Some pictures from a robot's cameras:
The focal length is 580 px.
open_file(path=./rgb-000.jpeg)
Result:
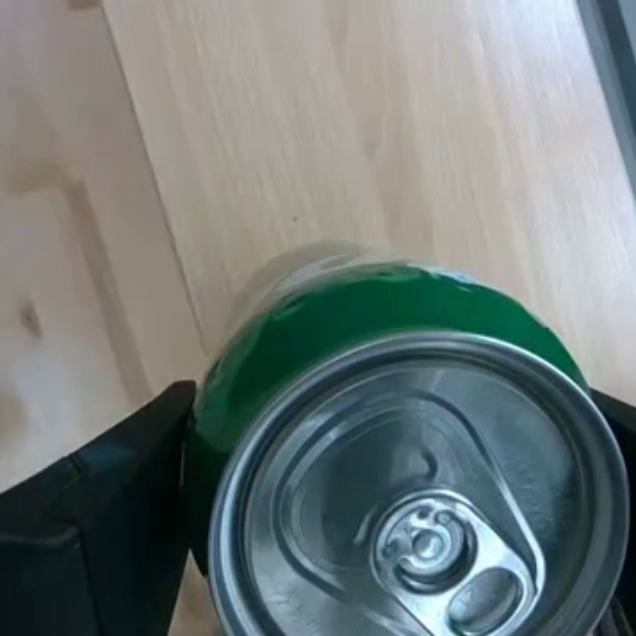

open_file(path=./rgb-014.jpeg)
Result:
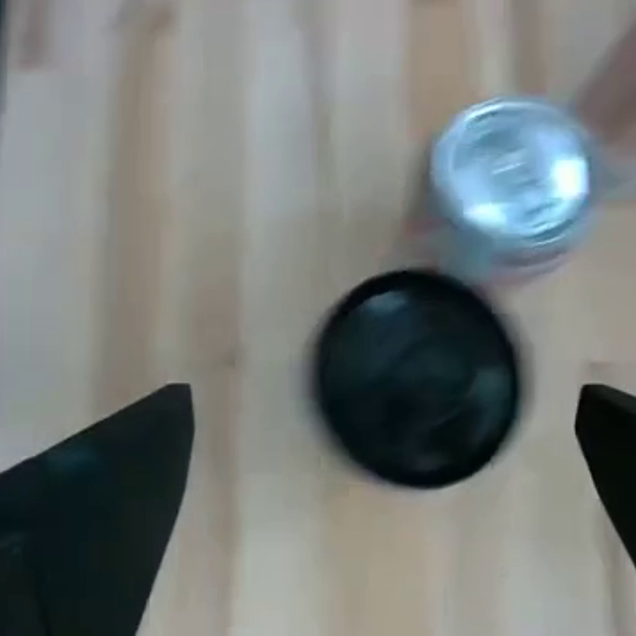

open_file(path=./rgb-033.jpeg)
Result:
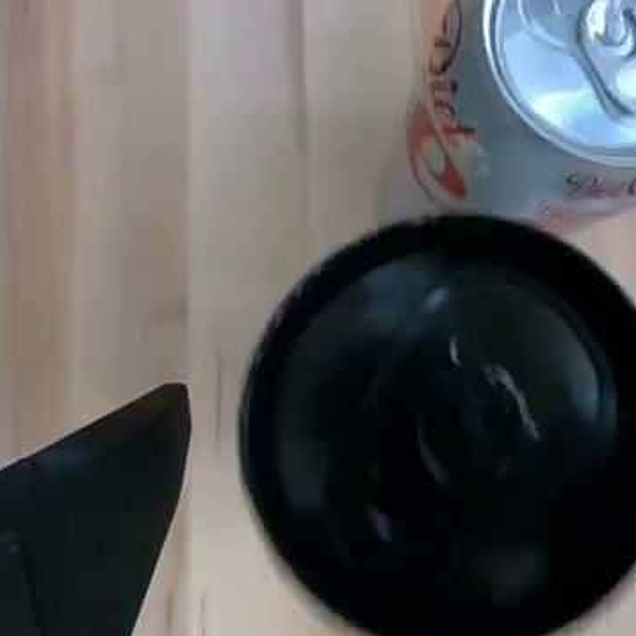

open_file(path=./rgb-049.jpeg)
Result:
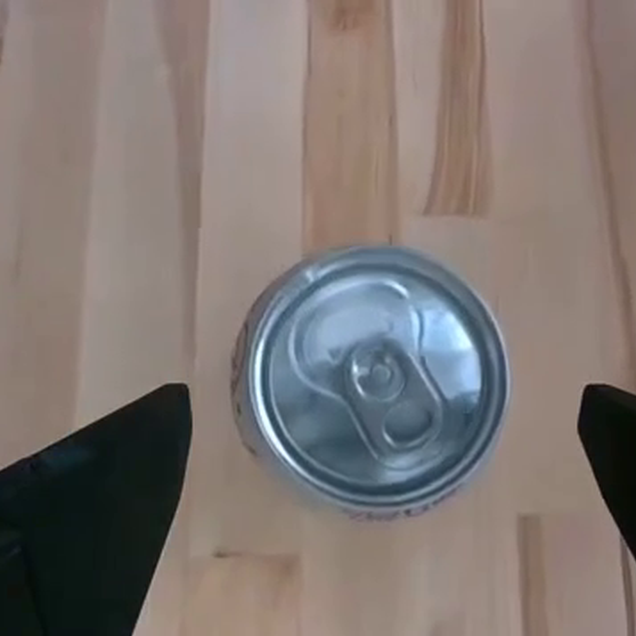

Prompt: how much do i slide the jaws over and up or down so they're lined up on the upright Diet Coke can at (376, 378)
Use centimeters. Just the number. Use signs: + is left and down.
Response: (0.4, -0.2)

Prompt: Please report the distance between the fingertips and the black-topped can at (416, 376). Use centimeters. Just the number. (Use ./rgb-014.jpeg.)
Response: 3.2

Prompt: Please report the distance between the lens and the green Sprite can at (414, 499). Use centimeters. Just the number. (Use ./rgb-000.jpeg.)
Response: 6.8

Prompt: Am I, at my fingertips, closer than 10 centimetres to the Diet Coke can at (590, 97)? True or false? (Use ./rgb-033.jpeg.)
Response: True.

